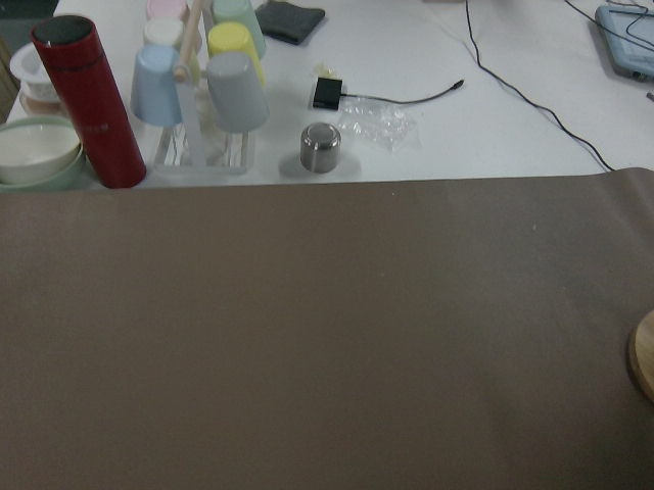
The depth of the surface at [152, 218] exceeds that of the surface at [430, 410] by 97 mm.
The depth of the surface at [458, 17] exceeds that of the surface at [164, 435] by 583 mm.
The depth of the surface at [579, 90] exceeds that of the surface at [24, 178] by 282 mm.
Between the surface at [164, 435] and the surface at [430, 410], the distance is 221 mm.
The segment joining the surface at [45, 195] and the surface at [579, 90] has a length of 856 mm.
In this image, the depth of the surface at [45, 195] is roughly 514 mm.
